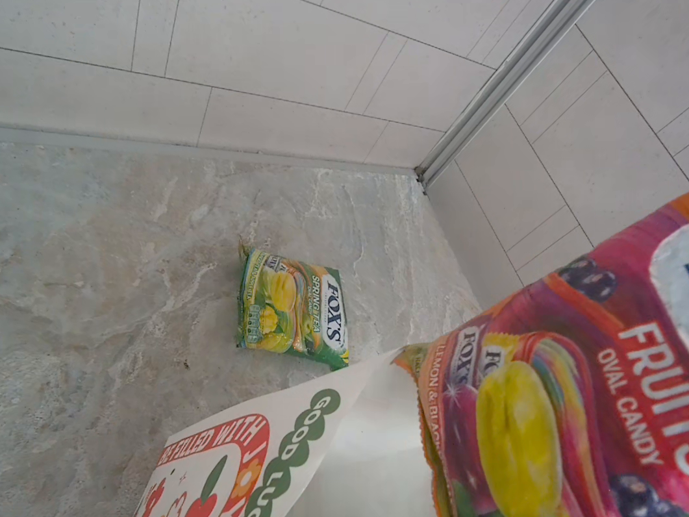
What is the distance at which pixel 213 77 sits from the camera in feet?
1.889

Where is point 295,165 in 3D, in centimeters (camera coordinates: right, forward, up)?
(-7.9, 69.8, 12.8)

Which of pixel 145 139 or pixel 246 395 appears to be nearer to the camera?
pixel 246 395

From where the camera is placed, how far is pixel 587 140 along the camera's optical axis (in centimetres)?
70.1

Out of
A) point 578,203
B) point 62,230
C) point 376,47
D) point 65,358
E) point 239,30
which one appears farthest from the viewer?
point 578,203

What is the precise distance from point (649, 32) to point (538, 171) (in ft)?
0.657

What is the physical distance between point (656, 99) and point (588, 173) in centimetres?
11.0

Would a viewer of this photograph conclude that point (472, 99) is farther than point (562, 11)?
Yes

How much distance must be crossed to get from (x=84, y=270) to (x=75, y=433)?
0.158 metres

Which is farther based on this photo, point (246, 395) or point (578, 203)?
point (578, 203)

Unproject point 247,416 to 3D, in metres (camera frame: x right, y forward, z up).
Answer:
(-0.047, 0.197, -0.071)

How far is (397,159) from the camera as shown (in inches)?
34.36

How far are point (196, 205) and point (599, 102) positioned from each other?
0.588m

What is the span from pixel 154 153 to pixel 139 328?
0.235m

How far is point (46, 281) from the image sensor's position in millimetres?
411

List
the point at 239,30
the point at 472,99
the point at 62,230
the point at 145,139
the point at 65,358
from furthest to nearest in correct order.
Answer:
the point at 472,99
the point at 145,139
the point at 239,30
the point at 62,230
the point at 65,358

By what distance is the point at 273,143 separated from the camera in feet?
2.298

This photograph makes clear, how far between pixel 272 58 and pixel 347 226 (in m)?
0.230

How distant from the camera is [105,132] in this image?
1.852 feet

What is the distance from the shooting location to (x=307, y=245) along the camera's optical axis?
0.619m

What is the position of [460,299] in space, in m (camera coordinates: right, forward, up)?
(0.191, 0.736, -0.069)

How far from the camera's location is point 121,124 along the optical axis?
566 millimetres

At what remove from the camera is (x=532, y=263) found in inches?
29.99
